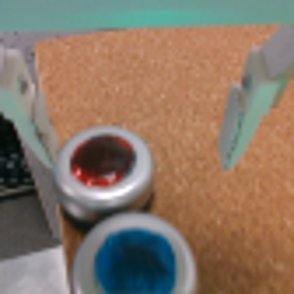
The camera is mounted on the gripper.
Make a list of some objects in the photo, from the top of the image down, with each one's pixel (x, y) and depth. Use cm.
- silver container with red: [103, 169], 23.6 cm
- black keyboard: [15, 176], 184.0 cm
- white container with blue: [127, 253], 19.5 cm

